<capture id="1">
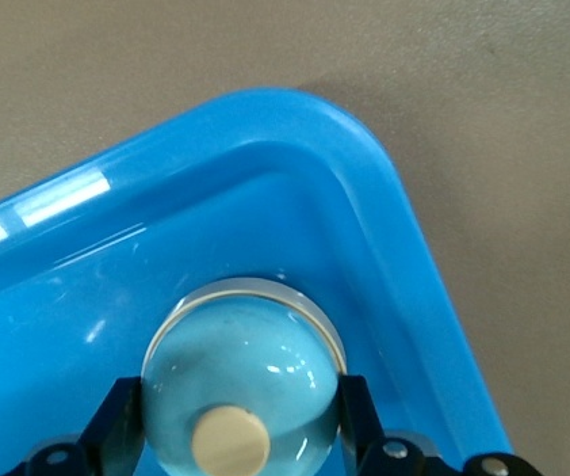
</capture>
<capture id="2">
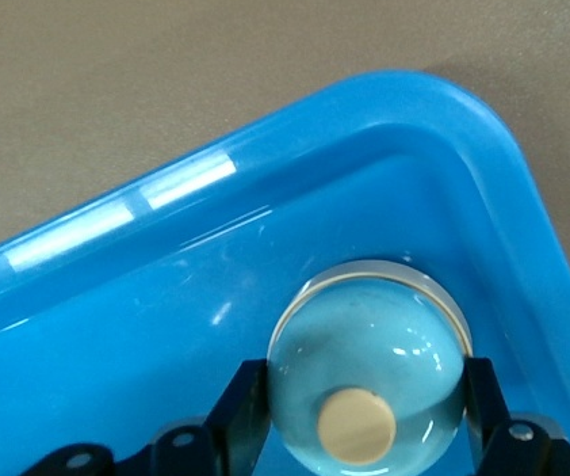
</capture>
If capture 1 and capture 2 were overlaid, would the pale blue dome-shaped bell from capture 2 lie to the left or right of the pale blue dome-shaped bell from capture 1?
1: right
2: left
1

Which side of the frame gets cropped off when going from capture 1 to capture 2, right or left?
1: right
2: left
1

